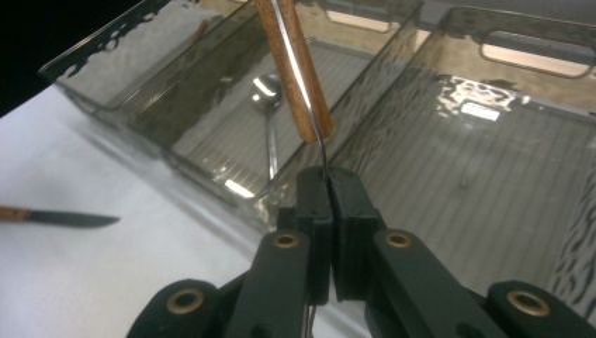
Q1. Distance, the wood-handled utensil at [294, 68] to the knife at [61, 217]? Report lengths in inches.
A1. around 12.8 in

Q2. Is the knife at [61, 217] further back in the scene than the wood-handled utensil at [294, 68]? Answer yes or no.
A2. yes

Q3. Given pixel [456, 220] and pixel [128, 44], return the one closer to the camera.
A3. pixel [456, 220]

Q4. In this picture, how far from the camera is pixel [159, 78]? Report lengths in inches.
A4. around 11.6 in

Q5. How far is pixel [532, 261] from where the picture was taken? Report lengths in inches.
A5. around 8.5 in

